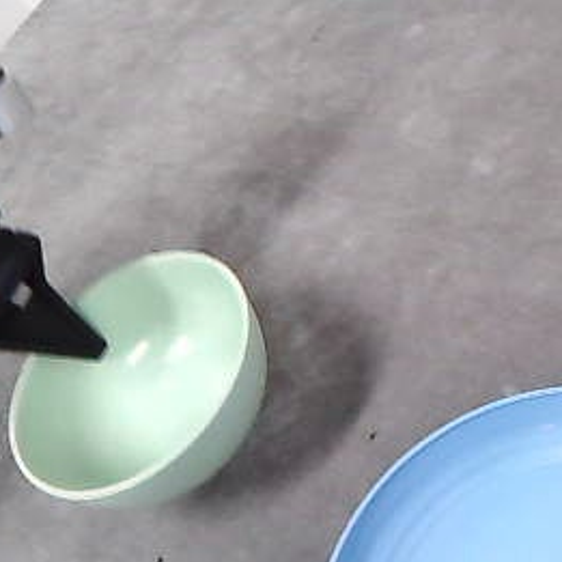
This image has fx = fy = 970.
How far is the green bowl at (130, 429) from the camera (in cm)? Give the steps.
Real size ≈ 13.4 cm
Opposite edges: (57, 494), (235, 279)
Size in the image = √((235 - 57)² + (494 - 279)²) = 279 px
Distance from the camera = focal length · real size / size in the image = 970 · 13.4 / 279 = 46.6 cm
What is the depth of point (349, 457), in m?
0.463
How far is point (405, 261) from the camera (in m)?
0.518
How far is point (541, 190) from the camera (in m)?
0.505
